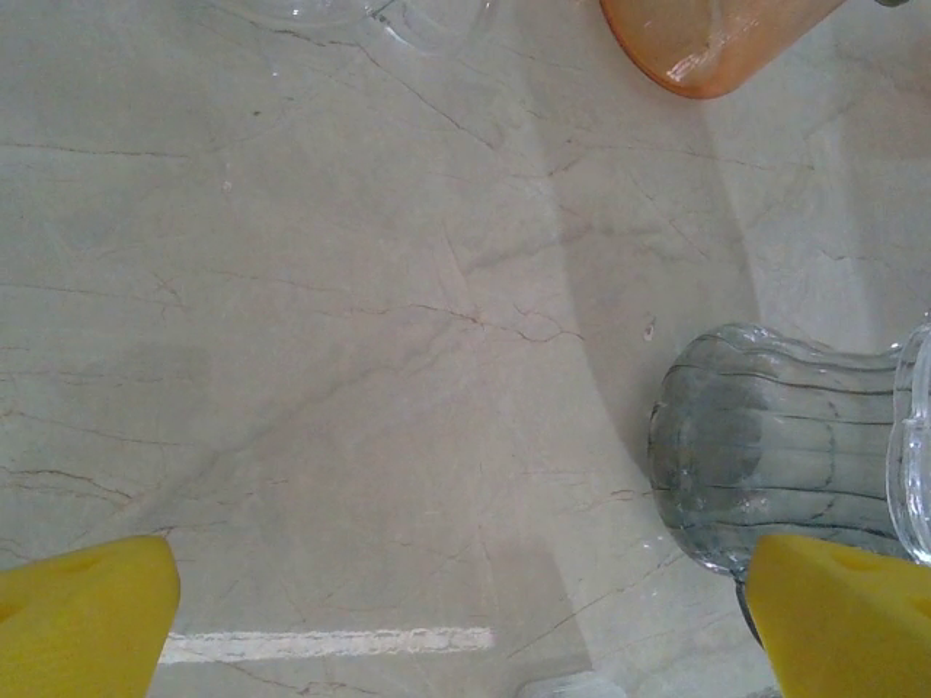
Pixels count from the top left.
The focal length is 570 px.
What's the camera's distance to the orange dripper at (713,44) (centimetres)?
around 22.9cm

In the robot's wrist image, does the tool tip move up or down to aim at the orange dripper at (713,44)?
up

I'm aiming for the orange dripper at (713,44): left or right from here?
right

